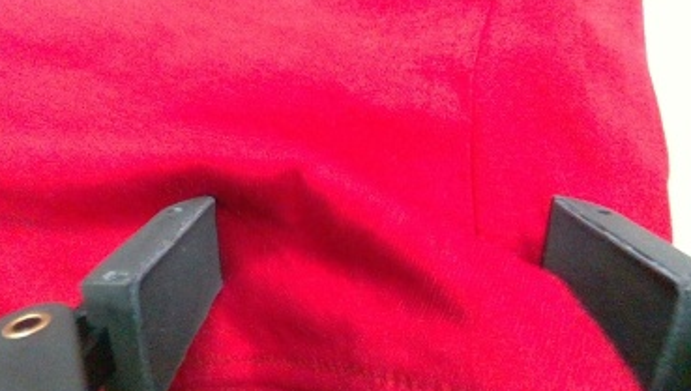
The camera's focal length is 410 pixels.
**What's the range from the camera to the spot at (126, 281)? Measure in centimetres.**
~6.3 centimetres

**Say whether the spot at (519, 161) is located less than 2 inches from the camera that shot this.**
no

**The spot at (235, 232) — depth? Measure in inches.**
~4.1 inches

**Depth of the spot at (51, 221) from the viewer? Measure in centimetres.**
~10.3 centimetres

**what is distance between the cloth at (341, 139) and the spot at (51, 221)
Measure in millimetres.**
~79 millimetres

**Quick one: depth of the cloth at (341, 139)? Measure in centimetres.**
~11.6 centimetres

